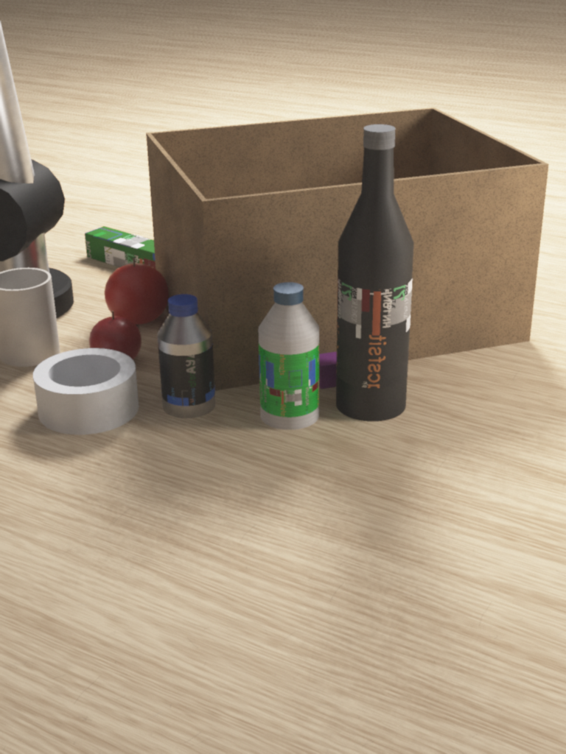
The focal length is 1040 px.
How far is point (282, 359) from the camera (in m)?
1.04
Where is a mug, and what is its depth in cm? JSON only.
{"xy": [27, 317], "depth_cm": 119.1}
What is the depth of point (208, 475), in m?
1.00
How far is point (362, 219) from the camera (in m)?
1.01
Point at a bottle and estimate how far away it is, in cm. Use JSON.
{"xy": [374, 291], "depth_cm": 102.5}
